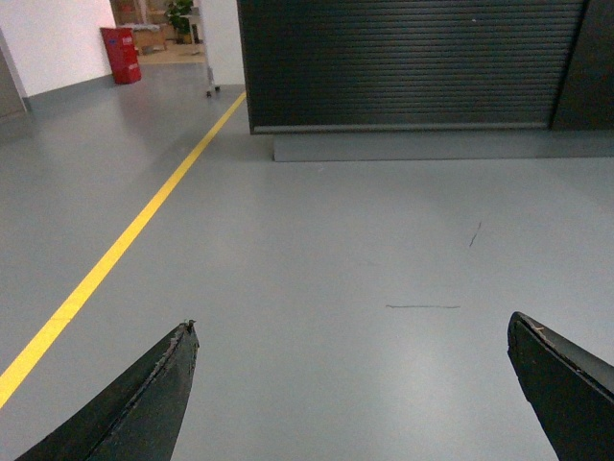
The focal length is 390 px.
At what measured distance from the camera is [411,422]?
2.349 ft

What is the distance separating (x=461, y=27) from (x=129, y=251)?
4.758 feet

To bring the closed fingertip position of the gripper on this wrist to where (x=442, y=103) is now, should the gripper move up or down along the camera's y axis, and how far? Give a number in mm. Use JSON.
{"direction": "up", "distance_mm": 585}

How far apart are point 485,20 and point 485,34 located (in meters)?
0.046

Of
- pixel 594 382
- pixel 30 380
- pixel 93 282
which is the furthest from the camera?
pixel 93 282

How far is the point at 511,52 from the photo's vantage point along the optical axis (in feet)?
4.940

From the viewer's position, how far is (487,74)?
1545 millimetres

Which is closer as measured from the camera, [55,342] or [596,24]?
[55,342]

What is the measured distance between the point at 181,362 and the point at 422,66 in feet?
5.481

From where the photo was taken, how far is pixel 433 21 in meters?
1.450

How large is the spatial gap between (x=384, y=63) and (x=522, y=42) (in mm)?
537

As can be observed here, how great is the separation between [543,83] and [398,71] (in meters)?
0.599

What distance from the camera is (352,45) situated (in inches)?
58.86

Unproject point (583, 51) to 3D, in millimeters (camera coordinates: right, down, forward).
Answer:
(1051, -735, 1504)

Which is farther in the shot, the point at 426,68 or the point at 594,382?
the point at 426,68

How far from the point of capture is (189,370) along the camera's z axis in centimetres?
9.6

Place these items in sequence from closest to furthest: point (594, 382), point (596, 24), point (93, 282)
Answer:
point (594, 382) < point (93, 282) < point (596, 24)

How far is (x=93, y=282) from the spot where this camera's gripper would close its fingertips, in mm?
1201

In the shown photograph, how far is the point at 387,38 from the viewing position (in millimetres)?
1482

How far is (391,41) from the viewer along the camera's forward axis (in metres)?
1.487

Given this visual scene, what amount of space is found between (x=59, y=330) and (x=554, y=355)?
1110 millimetres

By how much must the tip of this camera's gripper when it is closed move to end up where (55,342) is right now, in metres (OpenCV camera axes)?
(-0.624, 0.223, 0.802)

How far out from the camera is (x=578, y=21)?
145.7cm

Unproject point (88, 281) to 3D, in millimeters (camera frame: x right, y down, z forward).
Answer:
(-658, 126, 1109)

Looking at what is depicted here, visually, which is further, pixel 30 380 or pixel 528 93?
pixel 528 93

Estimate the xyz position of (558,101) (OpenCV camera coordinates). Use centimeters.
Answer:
(101.2, -57.2, 159.5)

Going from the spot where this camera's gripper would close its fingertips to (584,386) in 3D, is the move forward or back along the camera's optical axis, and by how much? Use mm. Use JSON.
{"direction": "back", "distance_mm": 26}
